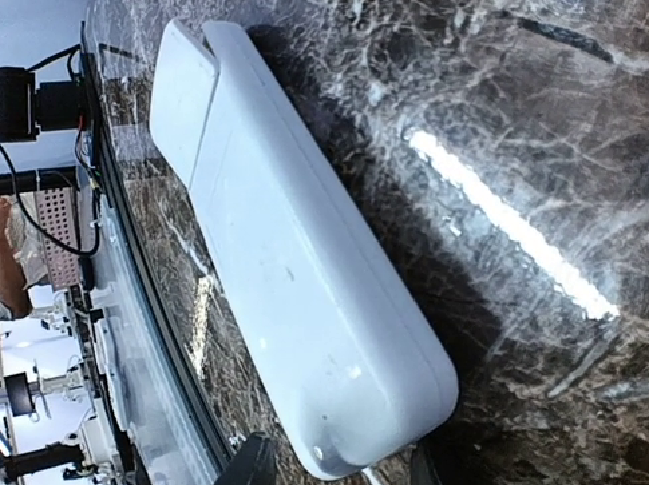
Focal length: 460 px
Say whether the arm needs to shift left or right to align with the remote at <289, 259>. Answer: Left
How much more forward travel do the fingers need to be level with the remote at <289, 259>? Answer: 1.9 cm
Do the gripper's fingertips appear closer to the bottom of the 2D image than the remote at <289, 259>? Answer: Yes
